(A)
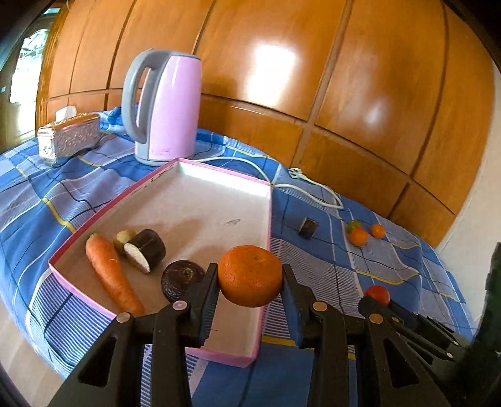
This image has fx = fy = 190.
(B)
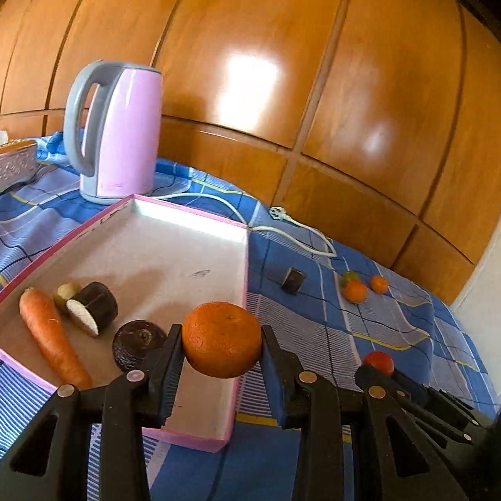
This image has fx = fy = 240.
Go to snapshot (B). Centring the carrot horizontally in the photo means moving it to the right.
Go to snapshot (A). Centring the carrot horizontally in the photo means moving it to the right.
